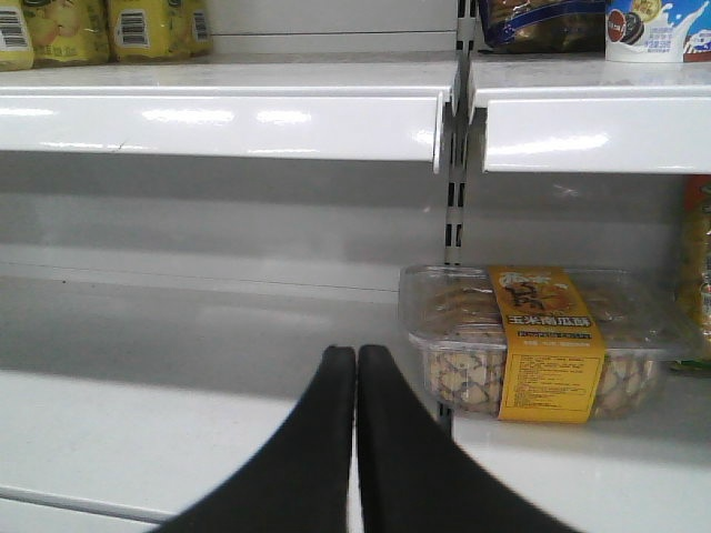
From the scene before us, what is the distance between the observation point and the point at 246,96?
0.266 meters

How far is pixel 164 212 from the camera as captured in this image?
28.08 inches

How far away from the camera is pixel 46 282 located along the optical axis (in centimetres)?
78.4

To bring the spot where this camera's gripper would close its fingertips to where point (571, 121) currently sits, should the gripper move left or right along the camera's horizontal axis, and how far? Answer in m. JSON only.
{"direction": "right", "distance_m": 0.085}

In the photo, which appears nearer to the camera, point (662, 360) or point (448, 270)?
point (662, 360)

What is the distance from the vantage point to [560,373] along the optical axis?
438mm

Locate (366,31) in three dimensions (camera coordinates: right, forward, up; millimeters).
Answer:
(13, 579, 227)

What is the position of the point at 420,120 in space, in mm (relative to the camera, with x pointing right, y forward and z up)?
(30, 247, 57)

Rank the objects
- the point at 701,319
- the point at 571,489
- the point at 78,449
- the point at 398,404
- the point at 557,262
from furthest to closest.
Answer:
the point at 557,262
the point at 701,319
the point at 78,449
the point at 571,489
the point at 398,404

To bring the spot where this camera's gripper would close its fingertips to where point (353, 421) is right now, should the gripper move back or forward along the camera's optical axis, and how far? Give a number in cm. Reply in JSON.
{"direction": "back", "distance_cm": 2.7}

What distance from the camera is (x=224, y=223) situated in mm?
701

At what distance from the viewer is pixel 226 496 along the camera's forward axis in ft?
0.213

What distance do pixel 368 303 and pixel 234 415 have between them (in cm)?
24.0

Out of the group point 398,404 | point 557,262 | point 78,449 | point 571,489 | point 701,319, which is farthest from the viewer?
point 557,262

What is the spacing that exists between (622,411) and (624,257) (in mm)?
201

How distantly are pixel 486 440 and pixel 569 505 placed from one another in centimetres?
8.1

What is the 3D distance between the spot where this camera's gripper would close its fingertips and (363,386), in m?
0.024

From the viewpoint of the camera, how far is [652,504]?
39.6 centimetres

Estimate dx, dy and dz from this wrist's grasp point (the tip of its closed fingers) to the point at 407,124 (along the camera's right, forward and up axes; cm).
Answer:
(2.4, 12.8, 8.5)

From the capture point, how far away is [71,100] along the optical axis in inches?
11.08

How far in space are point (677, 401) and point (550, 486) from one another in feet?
0.567

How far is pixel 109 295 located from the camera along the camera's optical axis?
737 mm

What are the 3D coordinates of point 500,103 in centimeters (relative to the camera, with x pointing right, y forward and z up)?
(5.8, 22.0, 5.7)

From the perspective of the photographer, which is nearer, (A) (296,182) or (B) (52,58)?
(B) (52,58)

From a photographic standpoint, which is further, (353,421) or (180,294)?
(180,294)

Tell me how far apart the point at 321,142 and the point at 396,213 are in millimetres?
394

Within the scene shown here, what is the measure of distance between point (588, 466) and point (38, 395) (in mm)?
501
